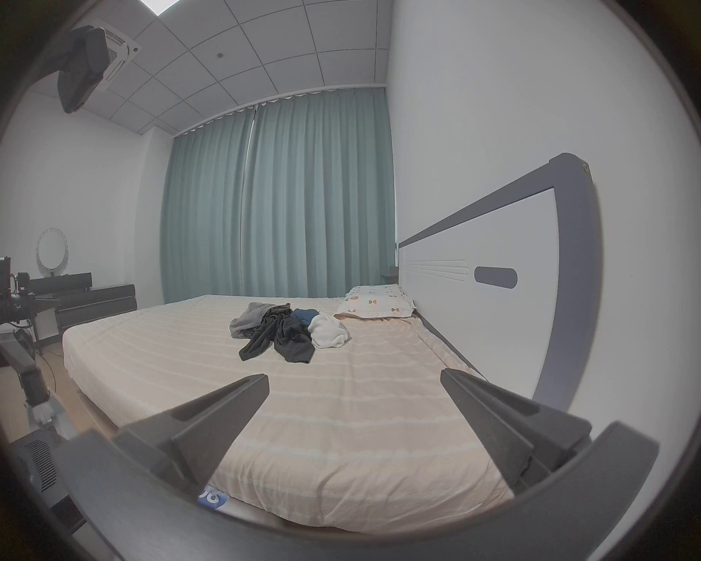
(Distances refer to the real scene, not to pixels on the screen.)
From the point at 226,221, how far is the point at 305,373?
218.8cm

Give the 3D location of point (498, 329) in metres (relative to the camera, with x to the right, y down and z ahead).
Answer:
(0.317, 0.103, 0.332)

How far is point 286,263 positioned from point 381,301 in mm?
1289

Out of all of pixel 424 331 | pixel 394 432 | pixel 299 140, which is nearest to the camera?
pixel 394 432

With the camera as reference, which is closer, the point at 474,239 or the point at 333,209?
the point at 474,239

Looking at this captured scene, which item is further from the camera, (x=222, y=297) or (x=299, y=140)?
(x=299, y=140)

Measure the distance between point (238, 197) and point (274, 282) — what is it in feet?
3.656

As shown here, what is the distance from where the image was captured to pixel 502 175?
293mm

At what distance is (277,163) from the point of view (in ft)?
6.052

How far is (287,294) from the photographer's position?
1.967 metres

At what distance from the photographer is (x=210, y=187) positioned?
1.918m

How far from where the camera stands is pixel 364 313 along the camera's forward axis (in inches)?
38.12

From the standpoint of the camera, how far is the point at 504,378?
291 millimetres

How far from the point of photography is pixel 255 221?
1922 millimetres

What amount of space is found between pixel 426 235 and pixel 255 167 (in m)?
2.098

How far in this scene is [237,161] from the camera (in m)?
1.864

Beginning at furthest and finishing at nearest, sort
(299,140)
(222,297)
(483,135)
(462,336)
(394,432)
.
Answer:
(299,140) → (222,297) → (462,336) → (483,135) → (394,432)

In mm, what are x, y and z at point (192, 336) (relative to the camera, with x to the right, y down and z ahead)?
(-690, 245, 661)

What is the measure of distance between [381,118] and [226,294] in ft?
8.930

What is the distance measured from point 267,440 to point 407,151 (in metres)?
1.558

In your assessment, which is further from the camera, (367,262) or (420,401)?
(367,262)

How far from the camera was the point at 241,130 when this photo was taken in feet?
5.986

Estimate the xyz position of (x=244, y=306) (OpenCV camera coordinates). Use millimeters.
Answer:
(-776, 190, 1278)
